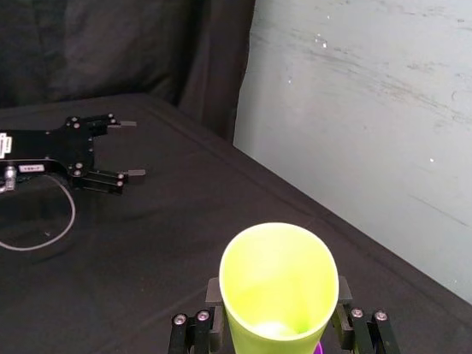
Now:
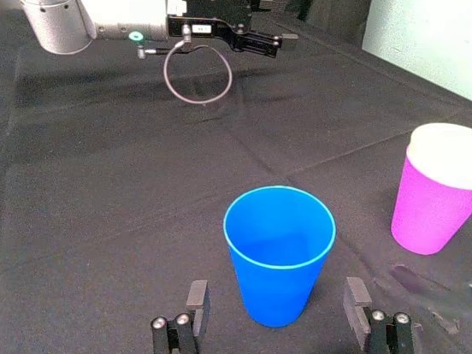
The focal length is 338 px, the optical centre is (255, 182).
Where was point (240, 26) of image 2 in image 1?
[78, 167]
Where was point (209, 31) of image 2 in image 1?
[41, 169]
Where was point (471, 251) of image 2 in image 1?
out of view
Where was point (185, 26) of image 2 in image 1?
[9, 167]
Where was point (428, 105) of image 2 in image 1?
[286, 215]
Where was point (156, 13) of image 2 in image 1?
out of view
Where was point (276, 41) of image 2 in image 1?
[120, 180]
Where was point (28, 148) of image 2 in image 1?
out of view
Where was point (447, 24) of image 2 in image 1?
[308, 114]
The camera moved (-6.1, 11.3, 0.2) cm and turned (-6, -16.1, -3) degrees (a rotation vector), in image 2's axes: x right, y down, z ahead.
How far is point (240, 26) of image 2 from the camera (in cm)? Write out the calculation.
Same point in image 1: (78, 167)
Lens distortion: small
Without the rotation = (78, 167) rotated by (6, 16.1, 3) degrees = (187, 128)
Parallax in y = 128 - 26 = 102 px
Pixels from centre = 128 - 182 = -54 px
Depth = (focal length * move down - pixels from centre * move ahead) / parallax = (338 * 11.3 - (-54) * 0.2) / 102 = (3819.4 - (-10.8)) / 102 = 3830.2 / 102 = 37.6 cm
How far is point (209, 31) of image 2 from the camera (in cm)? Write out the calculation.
Same point in image 1: (41, 169)
Lens distortion: small
Without the rotation = (41, 169) rotated by (6, 16.1, 3) degrees = (157, 129)
Parallax in y = 129 - 31 = 98 px
Pixels from centre = 129 - 182 = -53 px
Depth = (focal length * move down - pixels from centre * move ahead) / parallax = (338 * 11.3 - (-53) * 0.2) / 98 = (3819.4 - (-10.6)) / 98 = 3830 / 98 = 39.1 cm
